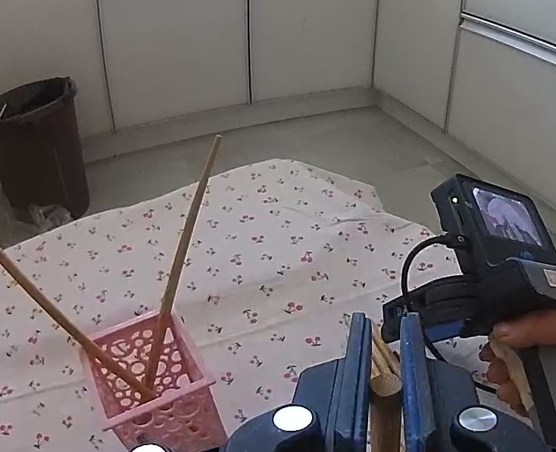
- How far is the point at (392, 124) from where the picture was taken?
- Looks like 1391 millimetres.
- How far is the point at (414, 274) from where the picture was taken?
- Looks like 473 millimetres.
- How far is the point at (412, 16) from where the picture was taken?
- Looks like 1138 millimetres.
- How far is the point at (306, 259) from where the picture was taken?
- Looks like 488 millimetres.
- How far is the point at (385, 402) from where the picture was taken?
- Looks like 102 millimetres.
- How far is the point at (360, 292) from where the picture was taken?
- Looks like 457 millimetres.
